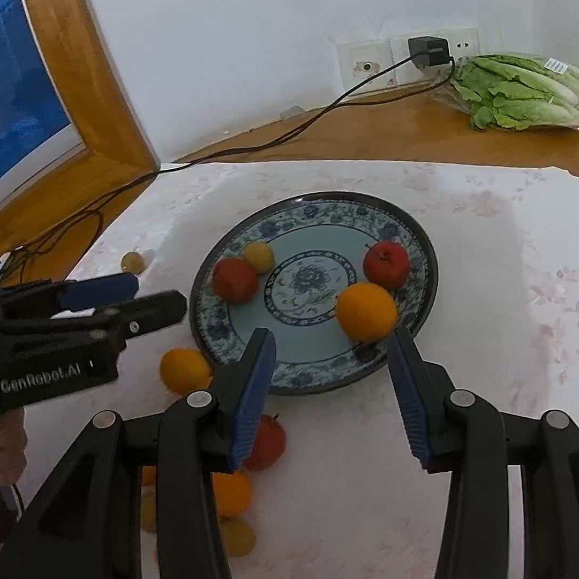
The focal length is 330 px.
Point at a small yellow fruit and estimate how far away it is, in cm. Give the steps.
Location: (258, 256)
Endpoints: (248, 243), (272, 269)
Size in pixels = sqrt((272 - 248)**2 + (269 - 243)**2) = 35 px
True size ~ 2.7 cm
Distance from the camera = focal length * true size / size in pixels = 330 * 2.7 / 35 = 25.5 cm
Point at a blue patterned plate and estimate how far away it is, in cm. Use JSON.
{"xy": [301, 369], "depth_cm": 18.6}
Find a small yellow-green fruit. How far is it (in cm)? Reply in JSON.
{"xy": [132, 262], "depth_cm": 27.9}
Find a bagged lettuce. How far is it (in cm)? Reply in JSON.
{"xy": [526, 93], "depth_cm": 32.8}
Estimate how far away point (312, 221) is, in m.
0.278
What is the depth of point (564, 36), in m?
0.397
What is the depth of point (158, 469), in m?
0.050
